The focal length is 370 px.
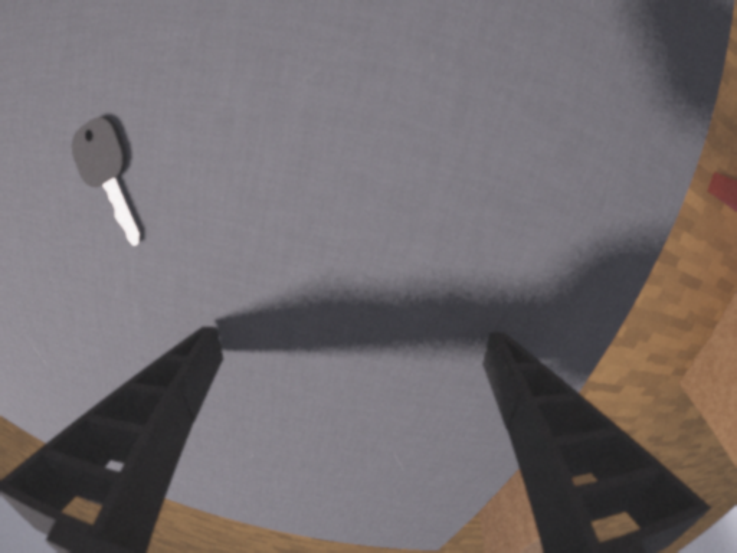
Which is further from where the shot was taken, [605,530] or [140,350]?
[605,530]

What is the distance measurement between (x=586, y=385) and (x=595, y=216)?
46.92 inches

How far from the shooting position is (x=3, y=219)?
0.104 m

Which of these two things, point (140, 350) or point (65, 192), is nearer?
point (65, 192)

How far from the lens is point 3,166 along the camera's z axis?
0.306ft

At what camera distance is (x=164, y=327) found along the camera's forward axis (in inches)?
4.85

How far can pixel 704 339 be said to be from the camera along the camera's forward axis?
950 millimetres

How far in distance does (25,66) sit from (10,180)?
4.6 centimetres

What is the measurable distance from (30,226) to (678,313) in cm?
138.4

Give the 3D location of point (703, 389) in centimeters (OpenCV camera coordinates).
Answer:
(119.1, 40.2, 91.1)

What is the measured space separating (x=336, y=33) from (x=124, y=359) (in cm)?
14.5

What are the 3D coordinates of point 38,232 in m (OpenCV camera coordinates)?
(-0.131, -0.017, 0.107)

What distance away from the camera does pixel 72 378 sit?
143 millimetres

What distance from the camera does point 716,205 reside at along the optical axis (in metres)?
0.734

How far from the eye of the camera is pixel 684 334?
941mm

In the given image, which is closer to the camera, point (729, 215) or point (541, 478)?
point (541, 478)

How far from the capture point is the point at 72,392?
14.9cm
